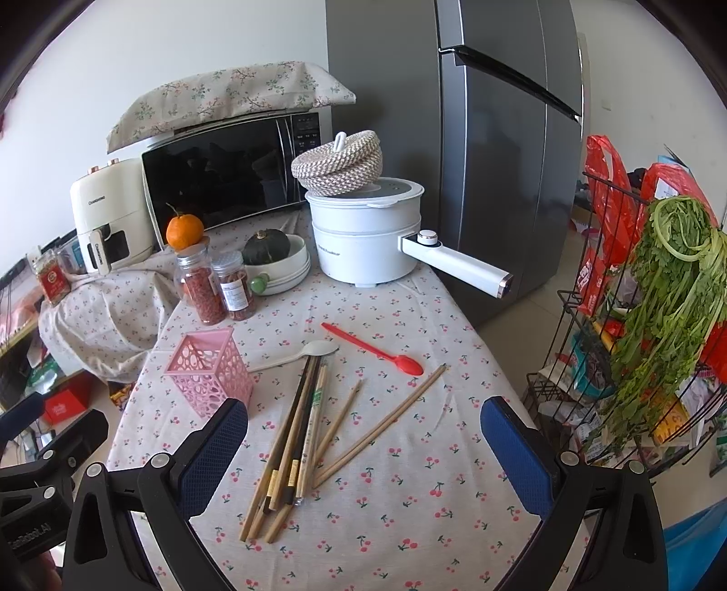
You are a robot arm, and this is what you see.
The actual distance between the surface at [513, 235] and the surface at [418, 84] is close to 19 inches.
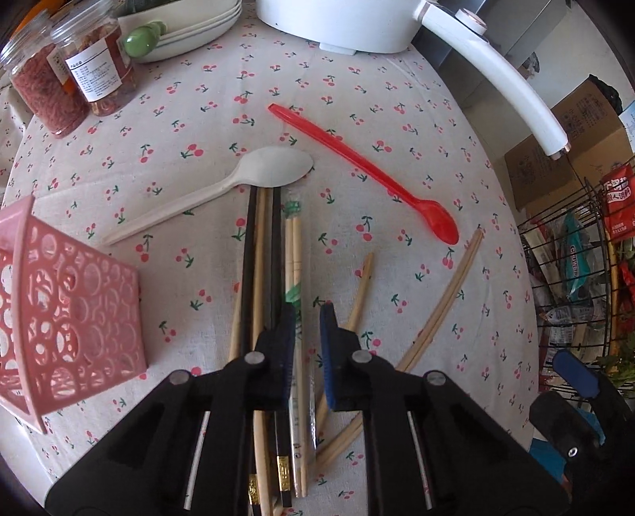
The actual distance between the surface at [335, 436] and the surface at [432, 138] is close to 10 inches.
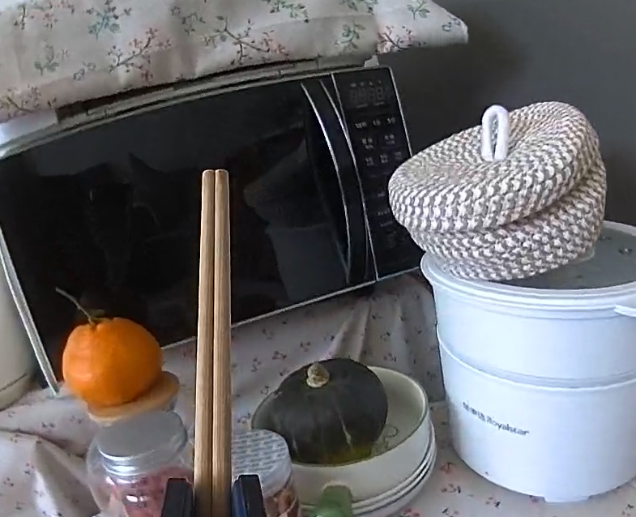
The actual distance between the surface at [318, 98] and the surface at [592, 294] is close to 14 inches.
